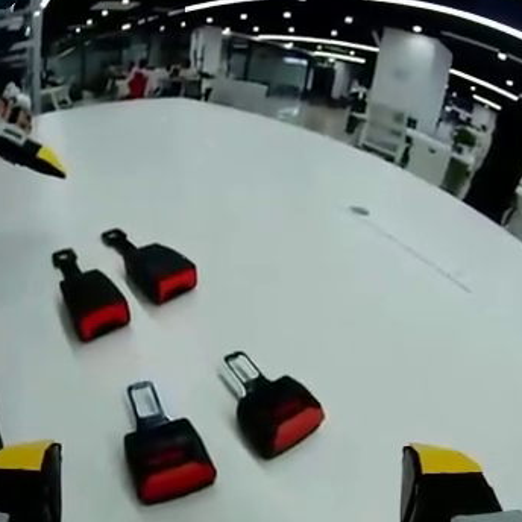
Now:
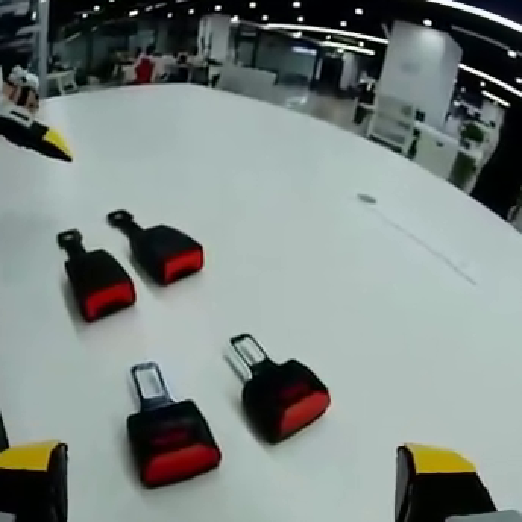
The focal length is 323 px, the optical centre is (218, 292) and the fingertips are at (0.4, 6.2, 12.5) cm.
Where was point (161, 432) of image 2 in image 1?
[156, 452]
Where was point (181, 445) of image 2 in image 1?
[176, 463]
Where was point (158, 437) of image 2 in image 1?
[154, 457]
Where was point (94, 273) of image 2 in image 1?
[89, 293]
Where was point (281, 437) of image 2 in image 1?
[275, 453]
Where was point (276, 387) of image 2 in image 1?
[270, 404]
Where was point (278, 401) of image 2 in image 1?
[272, 417]
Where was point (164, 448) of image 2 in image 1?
[160, 467]
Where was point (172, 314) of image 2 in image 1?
[166, 334]
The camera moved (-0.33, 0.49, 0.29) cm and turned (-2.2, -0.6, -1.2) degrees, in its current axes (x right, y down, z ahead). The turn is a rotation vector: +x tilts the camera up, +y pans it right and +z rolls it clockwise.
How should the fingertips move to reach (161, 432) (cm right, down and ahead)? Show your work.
Same point in image 1: (156, 452)
Lens distortion: too large to triangulate
Estimated depth ≈ 18.4 cm
Right of the camera ≈ -3.5 cm
Down from the camera ≈ 8.6 cm
From the fingertips = (right, down, depth) - fingertips = (-3.5, 8.6, 18.4) - (0.4, 6.2, 12.5) = (-3.9, 2.4, 5.9) cm
Between the fingers? no
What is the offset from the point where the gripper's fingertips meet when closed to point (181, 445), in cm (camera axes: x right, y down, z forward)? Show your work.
Same point in image 1: (176, 463)
Lens distortion: too large to triangulate
Estimated depth ≈ 17.9 cm
Right of the camera ≈ -2.3 cm
Down from the camera ≈ 9.2 cm
From the fingertips = (right, down, depth) - fingertips = (-2.3, 9.2, 17.9) - (0.4, 6.2, 12.5) = (-2.7, 3.0, 5.4) cm
Between the fingers? no
